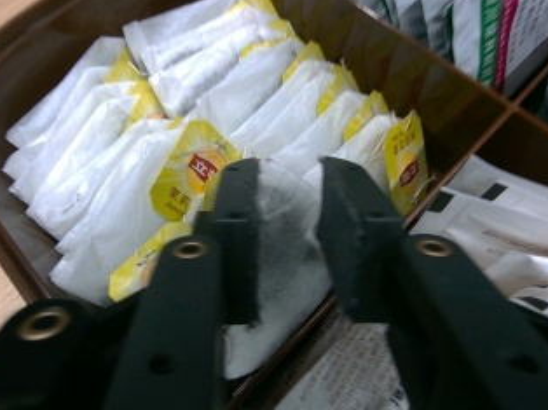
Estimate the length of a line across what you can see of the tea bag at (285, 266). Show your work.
Real size ≈ 4.7 cm
Edges: (266, 359), (303, 183)
Size in pixels = √((303 − 266)² + (359 − 183)²) = 180 px
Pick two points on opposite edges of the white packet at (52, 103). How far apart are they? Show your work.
Real size ≈ 5.4 cm
Edges: (13, 143), (117, 39)
Size in pixels = √((117 − 13)² + (143 − 39)²) = 147 px
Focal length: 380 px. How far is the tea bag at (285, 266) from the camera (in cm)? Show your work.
Distance = focal length × real size / size in pixels = 380 × 4.7 / 180 = 9.9 cm
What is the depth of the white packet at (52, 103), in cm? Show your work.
Distance = focal length × real size / size in pixels = 380 × 5.4 / 147 = 14.0 cm
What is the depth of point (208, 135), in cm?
12.0
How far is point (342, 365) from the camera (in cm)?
9.7
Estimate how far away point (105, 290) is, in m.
0.108
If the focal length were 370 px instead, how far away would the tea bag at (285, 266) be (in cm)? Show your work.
Distance = focal length × real size / size in pixels = 370 × 4.7 / 180 = 9.7 cm
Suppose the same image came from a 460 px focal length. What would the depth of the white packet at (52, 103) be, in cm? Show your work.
Distance = focal length × real size / size in pixels = 460 × 5.4 / 147 = 16.9 cm
